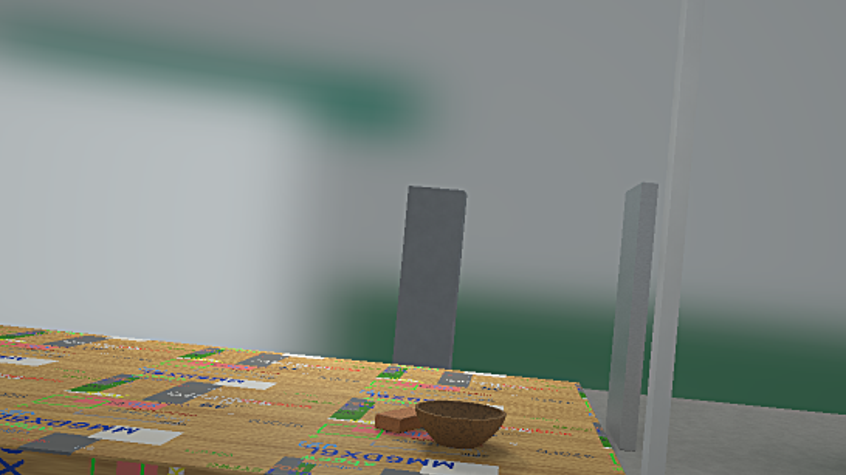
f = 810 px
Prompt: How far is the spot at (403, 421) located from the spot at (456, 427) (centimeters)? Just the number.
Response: 8.3

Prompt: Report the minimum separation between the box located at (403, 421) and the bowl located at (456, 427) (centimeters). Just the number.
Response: 2.0

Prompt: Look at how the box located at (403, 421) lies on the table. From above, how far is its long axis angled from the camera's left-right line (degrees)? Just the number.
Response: 56

